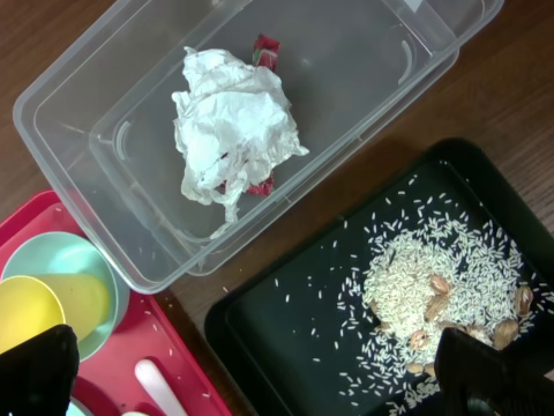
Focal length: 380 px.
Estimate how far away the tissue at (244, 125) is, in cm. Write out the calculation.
Real size ≈ 10.0 cm
Opposite edges: (179, 151), (289, 108)
Apparent size = √((289 − 179)² + (151 − 108)²) = 118 px
Distance from the camera = focal length × real size / apparent size = 380 × 10.0 / 118 = 32.2 cm
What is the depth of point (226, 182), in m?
0.33
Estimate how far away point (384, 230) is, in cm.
33.6
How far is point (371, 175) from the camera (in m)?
0.34
